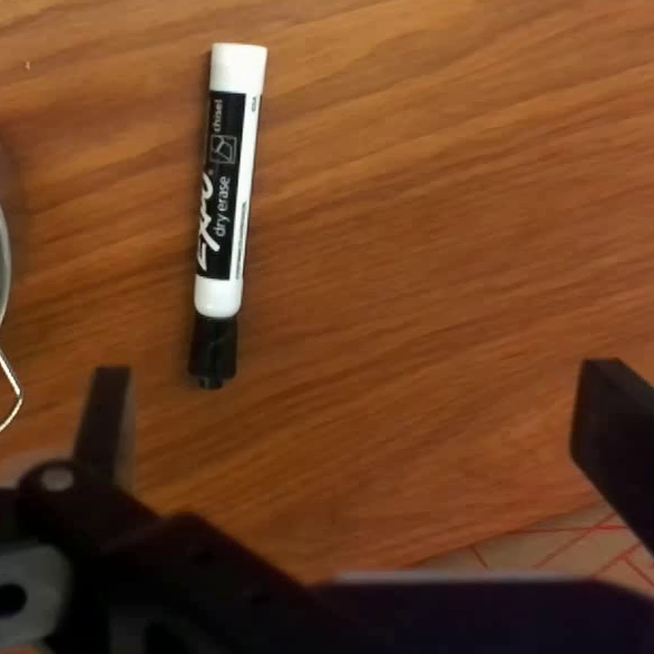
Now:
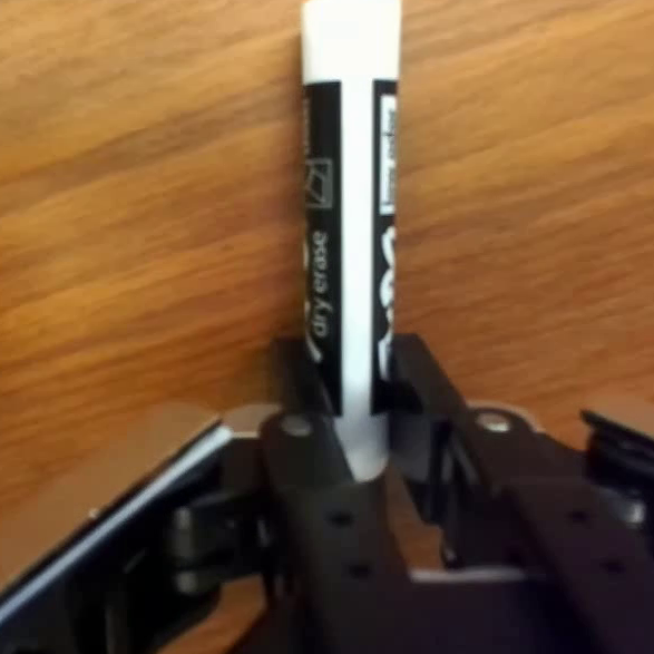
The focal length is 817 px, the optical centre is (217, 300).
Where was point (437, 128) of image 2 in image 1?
[349, 141]
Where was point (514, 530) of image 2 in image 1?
on the gripper
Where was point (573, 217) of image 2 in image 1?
[424, 192]
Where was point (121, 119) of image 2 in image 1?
[164, 134]
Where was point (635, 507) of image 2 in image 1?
on the gripper
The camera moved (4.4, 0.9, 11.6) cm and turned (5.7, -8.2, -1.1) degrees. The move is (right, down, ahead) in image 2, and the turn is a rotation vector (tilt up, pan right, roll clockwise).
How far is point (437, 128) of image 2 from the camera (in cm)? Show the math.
In image 1: (349, 141)
Lens distortion: small
With the camera's turn undone = (349, 141) rotated by (-5.7, 8.2, 1.1) degrees = (472, 224)
Parallax in y = 224 − 128 = 96 px
Pixels from centre = 224 − 300 = -76 px
Depth = (focal length × move down − pixels from centre × move ahead) ÷ parallax = (817 × 0.9 − (-76) × 11.6) ÷ 96 = (735.3 − (-881.6)) ÷ 96 = 1616.9 ÷ 96 = 16.8 cm
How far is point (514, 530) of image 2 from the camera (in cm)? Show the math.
In image 1: it moves with the camera, so can't triangulate
Depth by eye ≈ 9.7 cm
